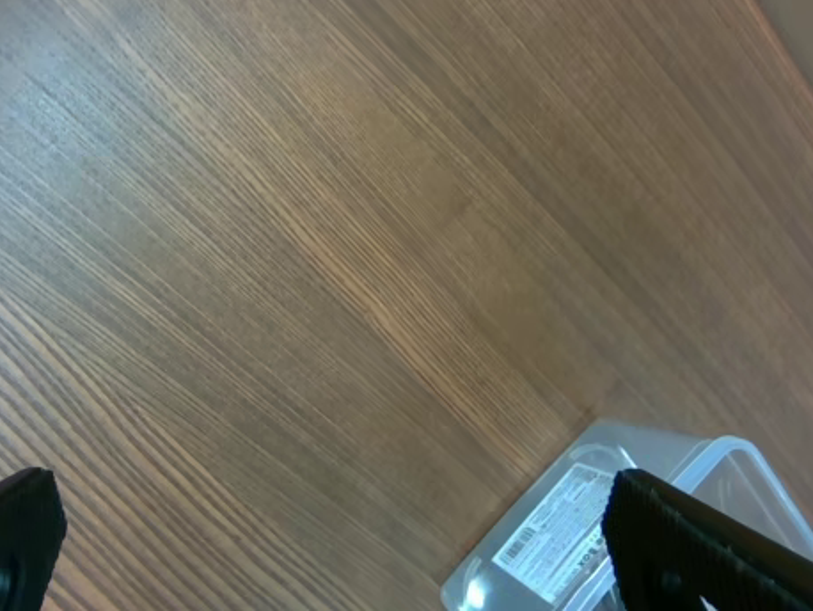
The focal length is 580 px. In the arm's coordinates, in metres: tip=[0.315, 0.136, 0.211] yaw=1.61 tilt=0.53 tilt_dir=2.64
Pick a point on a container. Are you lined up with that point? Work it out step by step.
Container: pixel (536, 567)
Going straight down, the gripper lands at: (213, 353)
Gap right in the image ~ 0.166 m
Gap up in the image ~ -0.114 m
Image right, in the arm's axes = (cos(yaw), sin(yaw)) = (cos(1.61), sin(1.61)) = (-0.039, 0.999)
Image up, in the arm's axes = (-sin(yaw), cos(yaw)) = (-0.999, -0.039)
Move = gap right * image right + gap up * image up = 0.166 * (-0.039, 0.999) + (-0.114) * (-0.999, -0.039) = (0.107, 0.170) m
Target = tip + move = (0.315, 0.136) + (0.107, 0.170) = (0.422, 0.306) m
Length of the move = sqrt(0.107**2 + 0.170**2) = 0.201 m
Lined up (within 0.02 m)? 0.201 >= 0.02, so no
